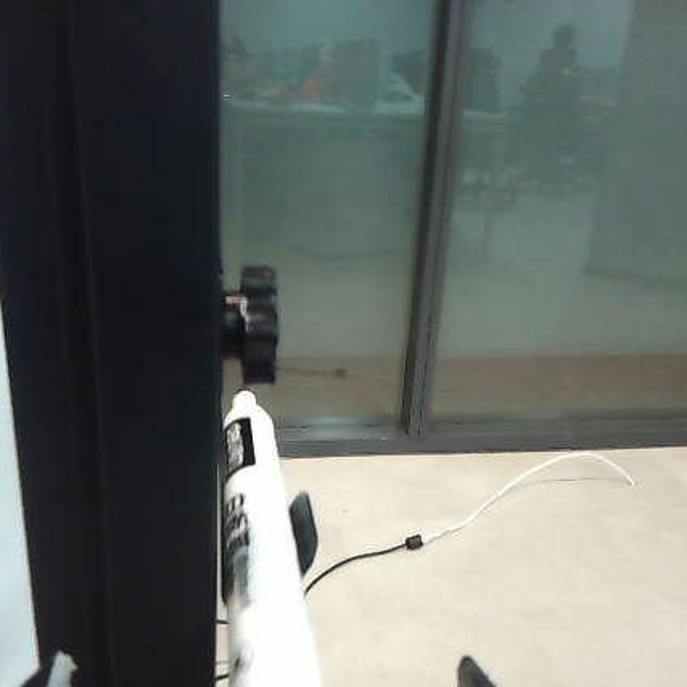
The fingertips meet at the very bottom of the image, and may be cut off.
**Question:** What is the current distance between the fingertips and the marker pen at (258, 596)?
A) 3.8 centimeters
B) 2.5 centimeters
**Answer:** A) 3.8 centimeters

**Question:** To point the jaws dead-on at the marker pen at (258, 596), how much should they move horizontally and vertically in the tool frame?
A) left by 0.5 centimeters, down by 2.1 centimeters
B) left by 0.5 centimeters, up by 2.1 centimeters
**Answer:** A) left by 0.5 centimeters, down by 2.1 centimeters

